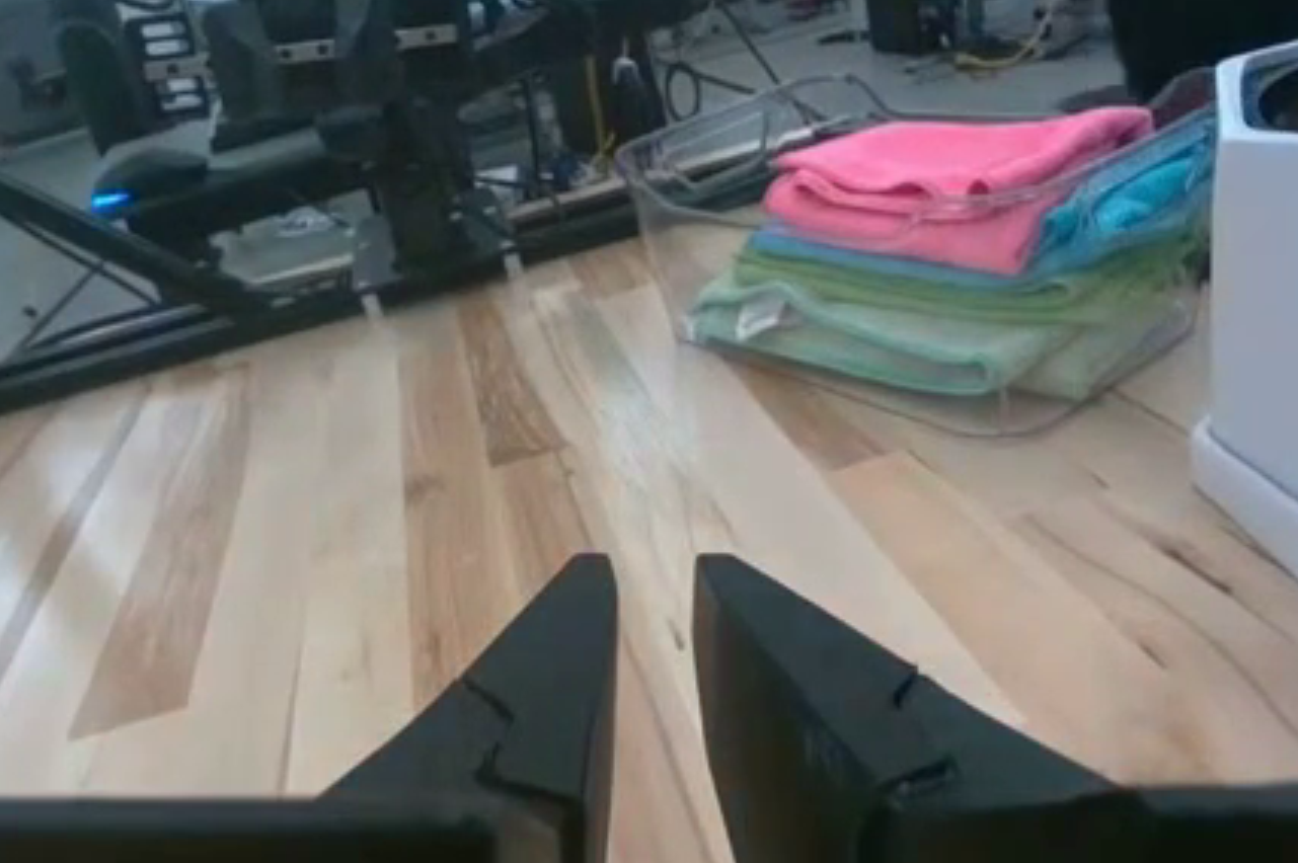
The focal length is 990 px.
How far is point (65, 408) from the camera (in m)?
0.690
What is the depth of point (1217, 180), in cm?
28.0
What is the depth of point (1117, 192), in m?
0.389
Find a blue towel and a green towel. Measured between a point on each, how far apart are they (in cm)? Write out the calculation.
Blue towel: pixel (1138, 202), depth ≈ 38.7 cm
Green towel: pixel (913, 350), depth ≈ 42.9 cm
Gap in the image plane ≈ 9.4 cm
Depth gap = 42.9 - 38.7 = 4.2 cm
Distance = √(gap in the image plane² + depth gap²) = √(9.4² + 4.2²) = 10.3 cm
